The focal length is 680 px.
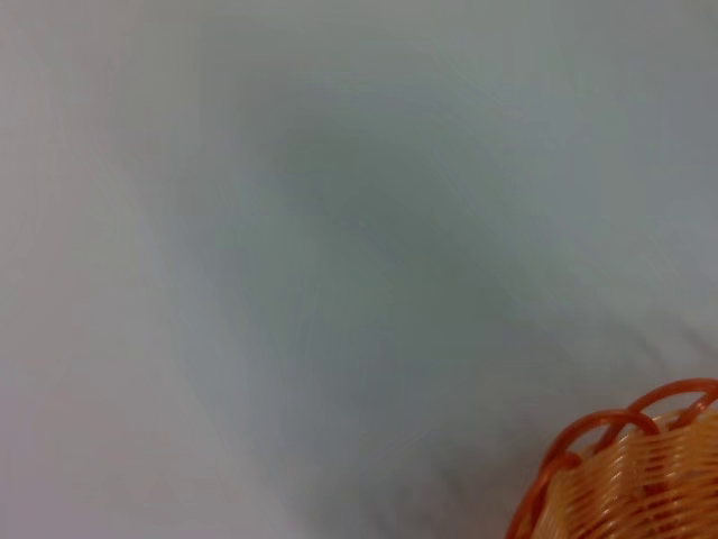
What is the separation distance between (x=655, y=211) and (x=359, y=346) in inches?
5.74

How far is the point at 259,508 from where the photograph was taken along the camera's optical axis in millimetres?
256

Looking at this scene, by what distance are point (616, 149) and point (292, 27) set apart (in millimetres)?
160

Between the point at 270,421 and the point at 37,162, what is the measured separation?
0.510ft

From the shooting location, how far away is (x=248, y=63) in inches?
12.15

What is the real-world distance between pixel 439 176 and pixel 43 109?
0.180m

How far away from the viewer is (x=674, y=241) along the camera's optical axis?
0.298 metres

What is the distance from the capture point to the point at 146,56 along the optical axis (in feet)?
1.019

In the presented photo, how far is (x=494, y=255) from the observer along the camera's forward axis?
0.281 m

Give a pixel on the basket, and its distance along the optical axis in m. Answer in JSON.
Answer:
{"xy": [628, 476], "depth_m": 0.235}

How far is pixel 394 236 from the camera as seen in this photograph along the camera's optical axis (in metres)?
0.280

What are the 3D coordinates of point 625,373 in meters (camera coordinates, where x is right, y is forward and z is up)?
(0.107, 0.269, -0.039)

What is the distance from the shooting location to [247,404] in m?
0.266

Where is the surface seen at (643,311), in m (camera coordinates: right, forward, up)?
(0.119, 0.281, -0.016)

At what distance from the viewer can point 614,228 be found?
11.63 inches
